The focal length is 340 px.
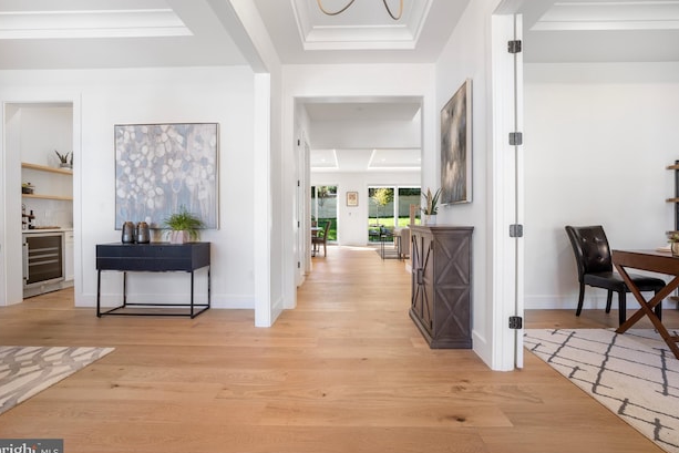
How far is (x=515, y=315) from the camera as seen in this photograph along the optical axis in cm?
223

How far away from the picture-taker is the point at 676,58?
3.65m

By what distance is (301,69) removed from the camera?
3764 mm

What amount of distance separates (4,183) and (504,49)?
535cm

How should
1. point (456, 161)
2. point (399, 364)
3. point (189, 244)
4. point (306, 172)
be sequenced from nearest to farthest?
point (399, 364), point (456, 161), point (189, 244), point (306, 172)

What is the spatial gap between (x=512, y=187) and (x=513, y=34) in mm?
1011

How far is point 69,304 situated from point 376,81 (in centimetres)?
442

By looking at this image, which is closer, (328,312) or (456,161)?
(456,161)

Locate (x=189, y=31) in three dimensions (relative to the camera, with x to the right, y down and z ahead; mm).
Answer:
(-1398, -1823, 3162)

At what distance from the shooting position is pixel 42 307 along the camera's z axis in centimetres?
387

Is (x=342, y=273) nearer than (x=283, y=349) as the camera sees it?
No

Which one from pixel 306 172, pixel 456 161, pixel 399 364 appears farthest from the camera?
pixel 306 172

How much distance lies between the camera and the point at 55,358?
2431 millimetres

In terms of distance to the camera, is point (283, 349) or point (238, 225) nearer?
point (283, 349)

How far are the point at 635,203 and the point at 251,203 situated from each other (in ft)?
14.2

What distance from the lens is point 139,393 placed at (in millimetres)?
1927

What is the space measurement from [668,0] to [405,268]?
5.05 metres

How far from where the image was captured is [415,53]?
3.44 metres

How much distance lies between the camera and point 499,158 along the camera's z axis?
2.20 metres

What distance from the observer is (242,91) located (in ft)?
12.6

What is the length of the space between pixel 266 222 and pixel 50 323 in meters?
2.31

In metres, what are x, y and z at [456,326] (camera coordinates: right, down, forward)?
(0.91, 0.77, 2.61)

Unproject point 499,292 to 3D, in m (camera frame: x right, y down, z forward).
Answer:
(1.05, 0.44, 2.22)
